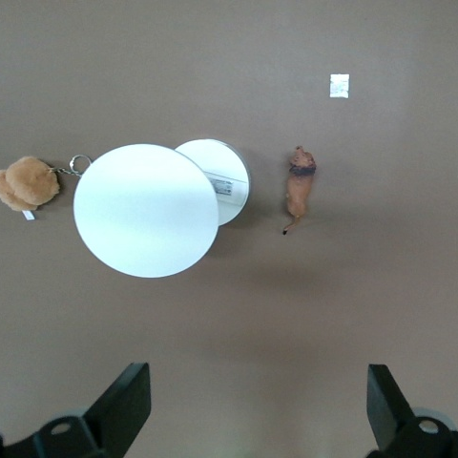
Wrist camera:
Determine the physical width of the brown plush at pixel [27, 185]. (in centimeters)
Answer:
7.6
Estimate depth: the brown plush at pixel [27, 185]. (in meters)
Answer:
0.475
